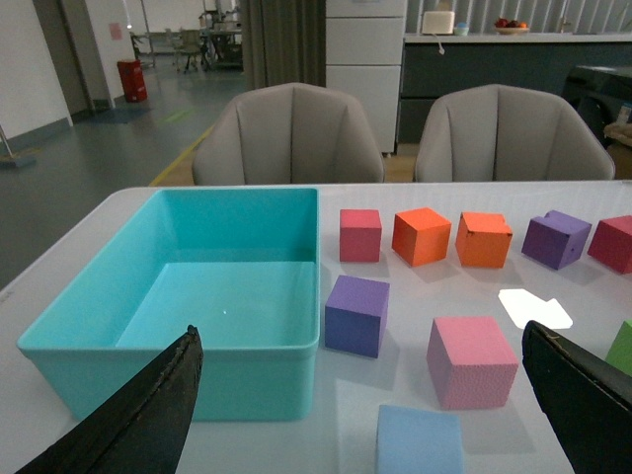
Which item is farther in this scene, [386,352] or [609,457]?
[386,352]

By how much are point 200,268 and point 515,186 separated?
673 millimetres

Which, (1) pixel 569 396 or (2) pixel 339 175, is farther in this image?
(2) pixel 339 175

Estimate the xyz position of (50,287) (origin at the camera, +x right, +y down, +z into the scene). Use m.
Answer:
(-0.366, 0.062, 0.540)

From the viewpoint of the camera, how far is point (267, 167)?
1021mm

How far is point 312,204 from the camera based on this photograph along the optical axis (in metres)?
0.574

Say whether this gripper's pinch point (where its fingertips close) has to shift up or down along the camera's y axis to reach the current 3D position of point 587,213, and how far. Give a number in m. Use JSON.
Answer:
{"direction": "up", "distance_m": 0.075}

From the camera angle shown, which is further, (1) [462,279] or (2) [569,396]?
(1) [462,279]

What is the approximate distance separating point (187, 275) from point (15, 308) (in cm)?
21.6

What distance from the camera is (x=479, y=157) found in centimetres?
102.4

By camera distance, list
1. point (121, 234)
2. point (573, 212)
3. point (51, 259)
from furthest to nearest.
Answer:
point (573, 212), point (51, 259), point (121, 234)

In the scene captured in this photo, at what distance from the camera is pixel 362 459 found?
12.83 inches

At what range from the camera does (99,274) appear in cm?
41.2

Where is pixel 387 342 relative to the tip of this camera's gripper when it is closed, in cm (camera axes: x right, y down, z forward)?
(7.2, 9.0, 34.1)

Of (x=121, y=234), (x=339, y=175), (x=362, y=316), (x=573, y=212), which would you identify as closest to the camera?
(x=362, y=316)

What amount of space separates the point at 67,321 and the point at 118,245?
4.57 inches

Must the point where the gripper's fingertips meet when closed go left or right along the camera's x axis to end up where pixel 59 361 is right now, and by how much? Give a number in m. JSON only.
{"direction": "left", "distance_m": 0.207}

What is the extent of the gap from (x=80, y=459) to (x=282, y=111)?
1.020m

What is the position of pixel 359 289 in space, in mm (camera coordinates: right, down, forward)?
(47, 50, 422)

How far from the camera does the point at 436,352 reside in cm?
37.7

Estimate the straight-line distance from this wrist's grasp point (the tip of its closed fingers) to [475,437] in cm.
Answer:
31.0

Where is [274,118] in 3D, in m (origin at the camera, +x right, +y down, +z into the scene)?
(-0.106, -0.316, 1.006)

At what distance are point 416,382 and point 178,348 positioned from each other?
13.83 inches

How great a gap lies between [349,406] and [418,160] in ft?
2.364

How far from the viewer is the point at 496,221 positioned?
561 millimetres

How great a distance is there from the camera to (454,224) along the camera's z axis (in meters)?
0.690

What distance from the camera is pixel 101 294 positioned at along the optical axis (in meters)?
0.415
